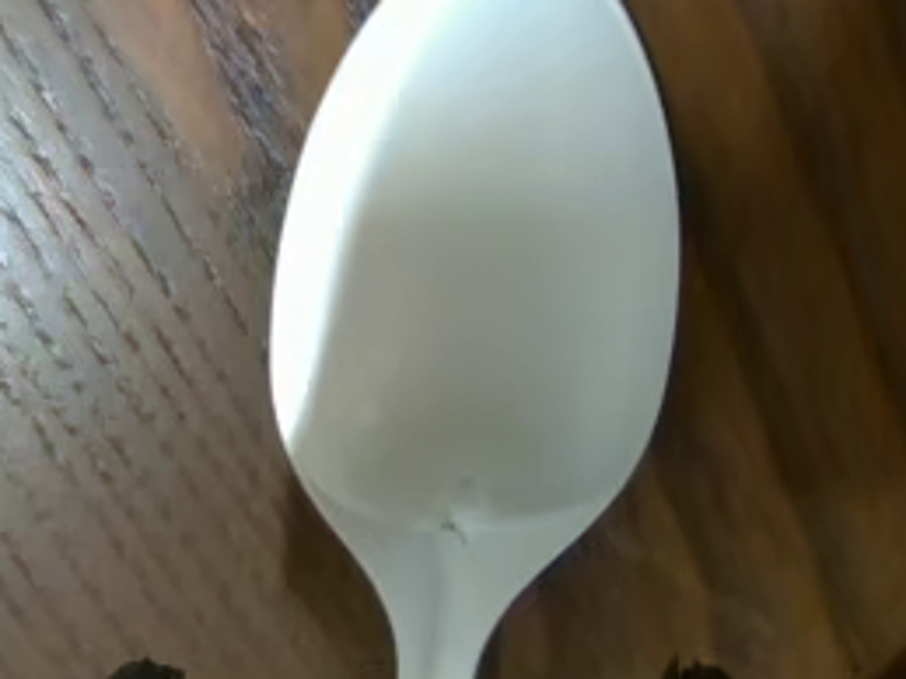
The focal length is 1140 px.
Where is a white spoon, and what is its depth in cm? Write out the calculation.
Position in the image: (480, 222)
Edge pixels: (283, 425), (642, 449)
Size in pixels = sqrt((642 - 283)^2 + (449 - 425)^2) = 360 px
Physical size ≈ 3.6 cm
Distance = focal length * physical size / size in pixels = 1140 * 3.6 / 360 = 11.4 cm
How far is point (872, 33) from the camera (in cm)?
10.3
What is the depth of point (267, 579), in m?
0.119
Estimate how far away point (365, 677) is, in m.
0.123
